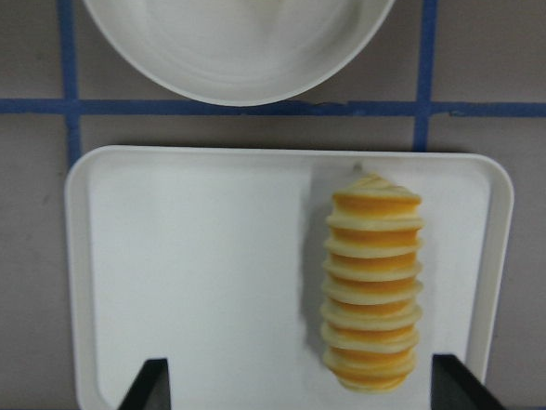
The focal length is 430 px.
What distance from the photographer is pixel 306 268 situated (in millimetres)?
318

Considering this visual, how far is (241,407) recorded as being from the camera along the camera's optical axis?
13.41 inches

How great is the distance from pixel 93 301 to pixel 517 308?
0.320 meters

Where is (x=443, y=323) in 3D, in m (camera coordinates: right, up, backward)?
(0.129, -0.090, -0.329)

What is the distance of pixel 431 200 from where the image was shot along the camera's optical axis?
1.015 feet

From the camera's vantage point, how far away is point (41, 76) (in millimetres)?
287

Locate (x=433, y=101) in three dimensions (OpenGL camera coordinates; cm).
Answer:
(10.9, 7.0, -29.7)

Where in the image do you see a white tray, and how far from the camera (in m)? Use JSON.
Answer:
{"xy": [200, 284], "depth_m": 0.318}

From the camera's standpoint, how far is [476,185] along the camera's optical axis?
308 mm

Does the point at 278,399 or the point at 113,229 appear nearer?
the point at 113,229

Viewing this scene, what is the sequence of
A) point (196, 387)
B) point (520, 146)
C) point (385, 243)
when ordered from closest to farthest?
point (385, 243)
point (520, 146)
point (196, 387)

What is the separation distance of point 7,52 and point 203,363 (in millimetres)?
260

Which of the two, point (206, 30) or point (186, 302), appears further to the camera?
point (186, 302)

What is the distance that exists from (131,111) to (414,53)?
0.194 metres

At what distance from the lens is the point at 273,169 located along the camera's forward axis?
302 mm

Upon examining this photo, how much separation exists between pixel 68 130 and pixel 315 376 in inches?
10.13

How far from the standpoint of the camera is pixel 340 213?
28.0 cm

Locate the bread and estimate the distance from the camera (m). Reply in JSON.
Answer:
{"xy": [374, 280], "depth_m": 0.271}

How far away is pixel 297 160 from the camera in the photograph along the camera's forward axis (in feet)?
0.984
